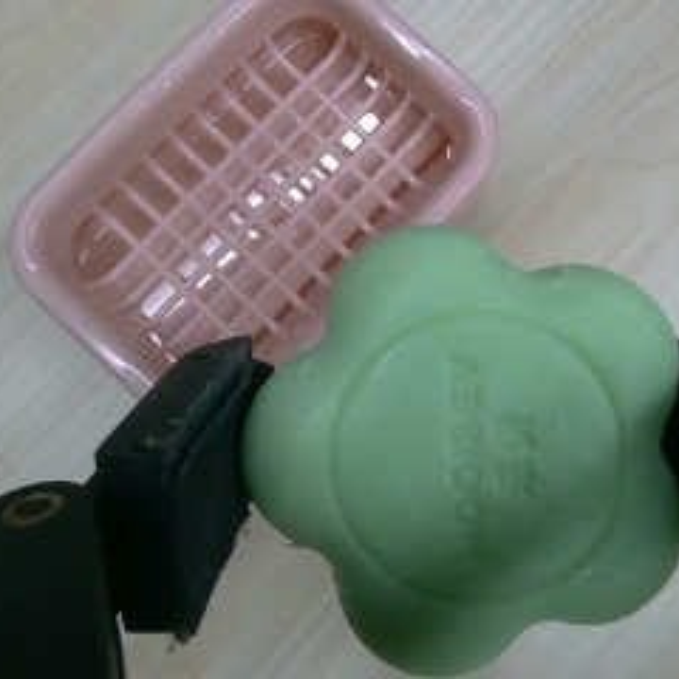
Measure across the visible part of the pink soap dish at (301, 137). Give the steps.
True size ~ 12.1 cm
Edges: (89, 348), (420, 40)
Apparent size = sqrt((420 - 89)**2 + (348 - 40)**2) = 452 px
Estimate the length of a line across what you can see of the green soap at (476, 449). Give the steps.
True size ~ 5.6 cm
Edges: (244, 457), (657, 443)
Apparent size = sqrt((657 - 244)**2 + (457 - 443)**2) = 413 px
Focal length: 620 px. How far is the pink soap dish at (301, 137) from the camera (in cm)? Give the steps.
Depth = focal length * true size / apparent size = 620 * 12.1 / 452 = 16.6 cm
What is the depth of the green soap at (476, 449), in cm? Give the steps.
Depth = focal length * true size / apparent size = 620 * 5.6 / 413 = 8.4 cm
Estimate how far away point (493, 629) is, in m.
0.082
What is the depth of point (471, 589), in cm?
8.1
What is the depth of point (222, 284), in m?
0.177
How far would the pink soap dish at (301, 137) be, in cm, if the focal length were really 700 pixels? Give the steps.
Depth = focal length * true size / apparent size = 700 * 12.1 / 452 = 18.7 cm
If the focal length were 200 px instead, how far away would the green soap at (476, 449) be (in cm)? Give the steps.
Depth = focal length * true size / apparent size = 200 * 5.6 / 413 = 2.7 cm
